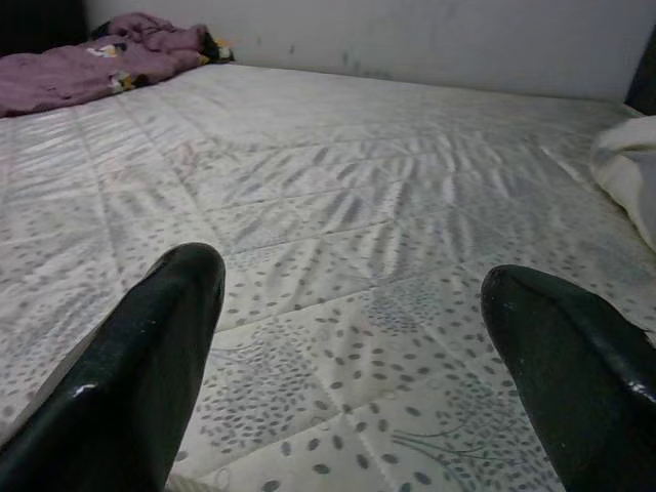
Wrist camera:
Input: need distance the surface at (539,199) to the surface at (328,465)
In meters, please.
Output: approx. 0.493 m
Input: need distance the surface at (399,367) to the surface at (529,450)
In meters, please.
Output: approx. 0.091 m
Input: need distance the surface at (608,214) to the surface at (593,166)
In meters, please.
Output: approx. 0.098 m
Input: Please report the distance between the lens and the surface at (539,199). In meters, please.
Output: approx. 0.579 m
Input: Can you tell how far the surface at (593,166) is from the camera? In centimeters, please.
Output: approx. 60.7 cm
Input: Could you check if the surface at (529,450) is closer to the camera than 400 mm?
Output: yes
